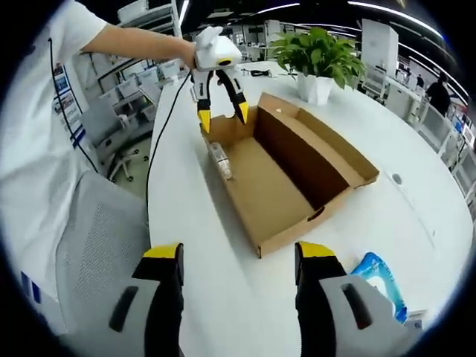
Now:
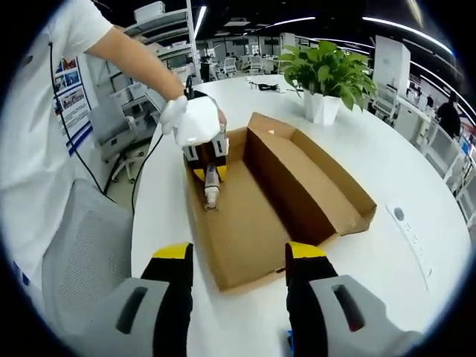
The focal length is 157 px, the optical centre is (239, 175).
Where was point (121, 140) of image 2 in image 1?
[115, 140]
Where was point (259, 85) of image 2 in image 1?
[252, 72]
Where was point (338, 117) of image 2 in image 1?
[330, 97]
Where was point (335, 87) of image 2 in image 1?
[327, 68]
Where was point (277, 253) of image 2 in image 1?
[297, 210]
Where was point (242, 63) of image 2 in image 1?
hidden
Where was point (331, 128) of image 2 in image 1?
[325, 107]
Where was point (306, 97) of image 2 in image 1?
[300, 79]
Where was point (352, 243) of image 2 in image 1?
[360, 200]
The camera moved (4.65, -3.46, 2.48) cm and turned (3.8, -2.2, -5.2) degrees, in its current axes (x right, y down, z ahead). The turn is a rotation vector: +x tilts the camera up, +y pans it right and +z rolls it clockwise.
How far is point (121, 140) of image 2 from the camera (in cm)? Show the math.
Same point in image 1: (115, 140)
Lens distortion: too large to triangulate
Depth by eye ≈ 138.8 cm
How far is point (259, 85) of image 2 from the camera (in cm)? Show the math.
Same point in image 1: (252, 72)
Lens distortion: too large to triangulate
Depth by eye ≈ 89.9 cm
